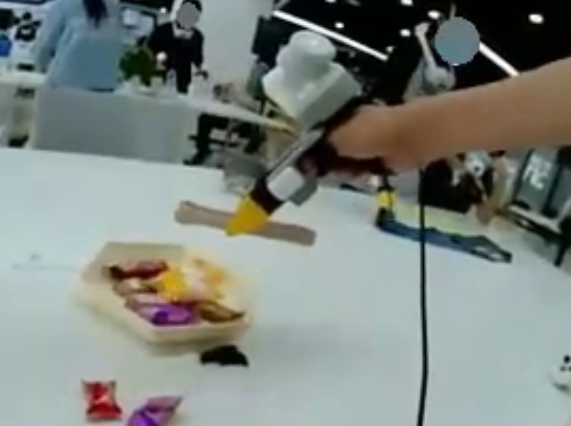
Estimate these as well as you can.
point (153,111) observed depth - 1.310 meters.
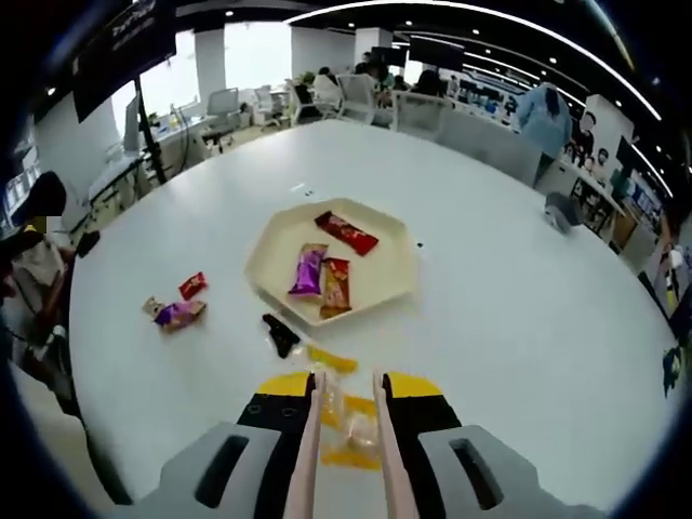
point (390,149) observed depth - 0.620 meters.
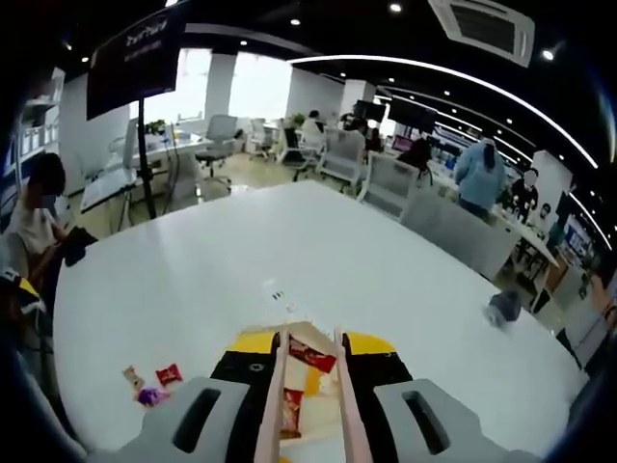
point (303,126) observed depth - 3.090 meters.
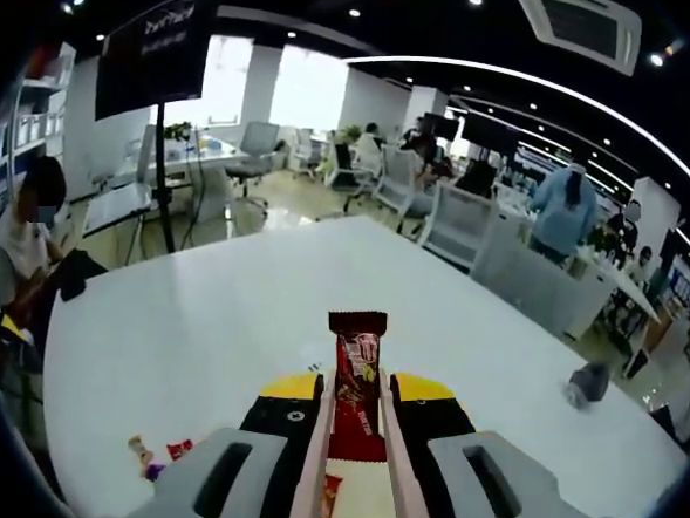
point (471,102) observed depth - 5.121 meters.
